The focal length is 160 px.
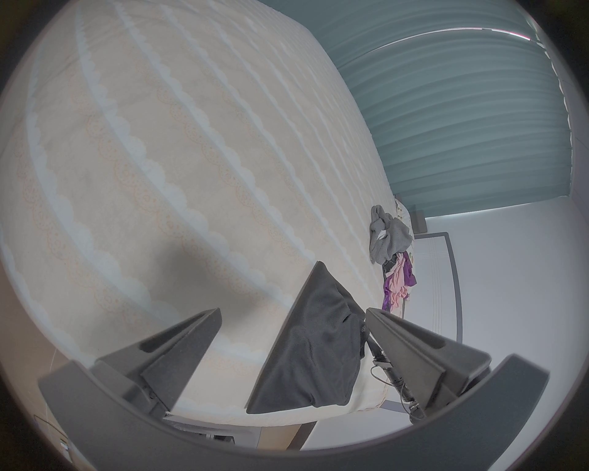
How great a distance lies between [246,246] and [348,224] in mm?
275

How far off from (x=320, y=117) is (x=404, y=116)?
1.267 metres

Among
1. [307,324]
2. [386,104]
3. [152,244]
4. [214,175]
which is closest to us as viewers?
[152,244]

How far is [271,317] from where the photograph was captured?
17.6 centimetres

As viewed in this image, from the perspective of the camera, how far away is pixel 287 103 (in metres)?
0.248

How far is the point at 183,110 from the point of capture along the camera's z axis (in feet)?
0.386

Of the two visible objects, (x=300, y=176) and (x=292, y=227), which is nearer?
(x=292, y=227)

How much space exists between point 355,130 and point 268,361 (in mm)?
815

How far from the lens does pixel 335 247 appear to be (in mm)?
306

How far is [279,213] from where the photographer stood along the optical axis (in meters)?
0.206

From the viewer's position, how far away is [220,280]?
139mm

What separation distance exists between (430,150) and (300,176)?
1.576m

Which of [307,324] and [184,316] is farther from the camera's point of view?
[307,324]

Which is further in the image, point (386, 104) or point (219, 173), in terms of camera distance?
point (386, 104)

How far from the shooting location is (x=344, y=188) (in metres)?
0.378

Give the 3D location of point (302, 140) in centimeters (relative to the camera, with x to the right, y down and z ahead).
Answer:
(1.5, -17.4, 26.5)

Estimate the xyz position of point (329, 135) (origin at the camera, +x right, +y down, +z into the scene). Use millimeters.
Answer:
(92, -257, 362)

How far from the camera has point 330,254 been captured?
287 millimetres

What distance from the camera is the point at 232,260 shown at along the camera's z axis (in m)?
0.151

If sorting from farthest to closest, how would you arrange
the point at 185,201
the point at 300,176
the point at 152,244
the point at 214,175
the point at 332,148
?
the point at 332,148 > the point at 300,176 > the point at 214,175 > the point at 185,201 > the point at 152,244

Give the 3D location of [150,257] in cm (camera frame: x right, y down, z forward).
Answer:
(-11.0, 1.6, 9.7)

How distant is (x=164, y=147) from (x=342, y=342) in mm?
394

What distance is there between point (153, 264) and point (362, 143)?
0.838 meters
